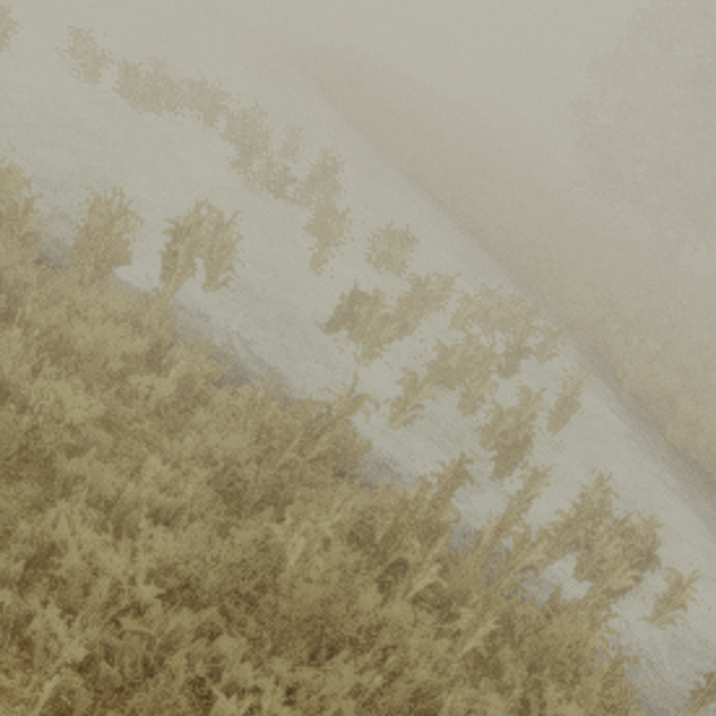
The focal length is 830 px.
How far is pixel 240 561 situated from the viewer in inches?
203

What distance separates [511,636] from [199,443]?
2.85 m

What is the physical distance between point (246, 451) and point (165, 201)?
6.31 meters

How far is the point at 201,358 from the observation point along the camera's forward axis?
7265mm

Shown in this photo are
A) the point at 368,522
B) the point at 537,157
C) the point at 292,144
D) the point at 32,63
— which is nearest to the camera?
the point at 368,522

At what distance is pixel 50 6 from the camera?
18372 mm

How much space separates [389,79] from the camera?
32887 millimetres

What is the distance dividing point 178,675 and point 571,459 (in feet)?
25.0

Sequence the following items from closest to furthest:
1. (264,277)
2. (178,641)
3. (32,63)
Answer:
(178,641)
(264,277)
(32,63)

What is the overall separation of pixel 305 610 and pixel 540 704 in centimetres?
206

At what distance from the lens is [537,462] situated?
10.3 meters

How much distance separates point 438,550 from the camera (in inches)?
224

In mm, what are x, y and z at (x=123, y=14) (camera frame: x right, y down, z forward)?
(-4991, -7623, 21072)

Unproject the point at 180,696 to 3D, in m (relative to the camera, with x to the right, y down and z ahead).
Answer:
(-0.86, 1.71, 4.27)

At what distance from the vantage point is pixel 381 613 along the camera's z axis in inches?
202

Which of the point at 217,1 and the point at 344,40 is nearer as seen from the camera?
the point at 217,1

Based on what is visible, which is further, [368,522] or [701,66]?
[701,66]

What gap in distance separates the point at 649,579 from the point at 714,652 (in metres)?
1.10

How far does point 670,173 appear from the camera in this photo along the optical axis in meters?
28.9

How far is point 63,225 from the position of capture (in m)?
9.41

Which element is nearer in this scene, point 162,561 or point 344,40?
point 162,561
